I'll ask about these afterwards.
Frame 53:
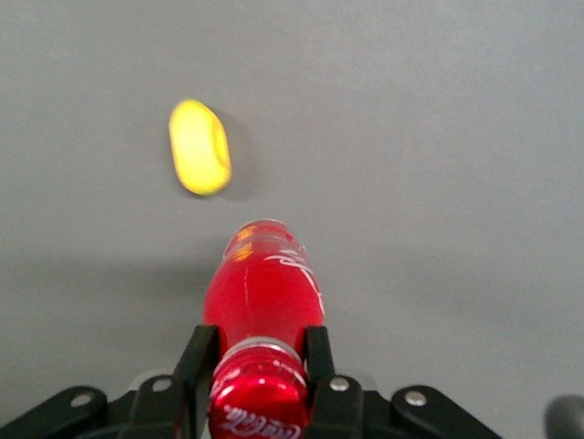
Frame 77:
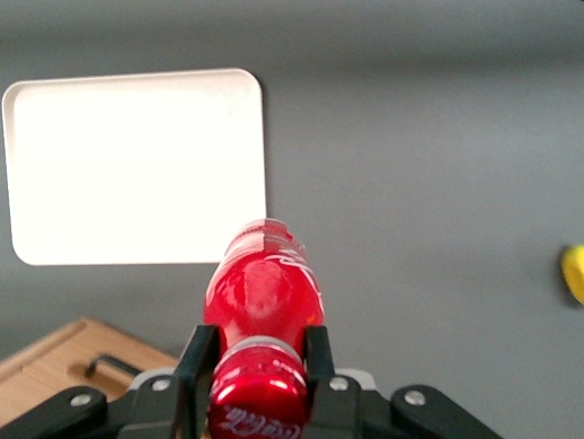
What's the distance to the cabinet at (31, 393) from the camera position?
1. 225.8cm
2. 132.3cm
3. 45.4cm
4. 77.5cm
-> 3.
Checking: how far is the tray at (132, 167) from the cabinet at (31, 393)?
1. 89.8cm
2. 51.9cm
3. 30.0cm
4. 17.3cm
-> 3.
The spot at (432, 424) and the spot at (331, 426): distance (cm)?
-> 2.2cm
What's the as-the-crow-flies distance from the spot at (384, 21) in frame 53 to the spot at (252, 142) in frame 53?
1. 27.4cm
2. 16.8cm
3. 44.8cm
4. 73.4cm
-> 2.
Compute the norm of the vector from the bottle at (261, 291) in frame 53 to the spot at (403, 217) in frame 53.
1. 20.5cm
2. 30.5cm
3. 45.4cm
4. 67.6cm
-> 2.
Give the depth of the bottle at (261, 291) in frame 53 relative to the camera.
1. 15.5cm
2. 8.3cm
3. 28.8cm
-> 1.
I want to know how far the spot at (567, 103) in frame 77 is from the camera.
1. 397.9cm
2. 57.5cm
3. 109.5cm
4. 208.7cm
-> 2.
